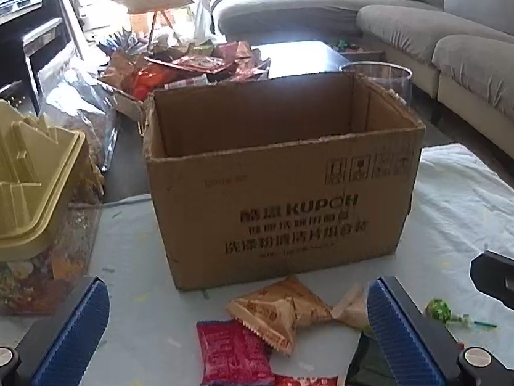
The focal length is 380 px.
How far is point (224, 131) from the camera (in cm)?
41.8
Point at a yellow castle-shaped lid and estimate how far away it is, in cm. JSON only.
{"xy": [21, 178], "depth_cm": 31.3}
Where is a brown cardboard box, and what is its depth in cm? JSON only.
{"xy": [271, 178], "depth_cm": 28.7}
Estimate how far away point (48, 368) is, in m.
0.072
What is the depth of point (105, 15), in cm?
349.4
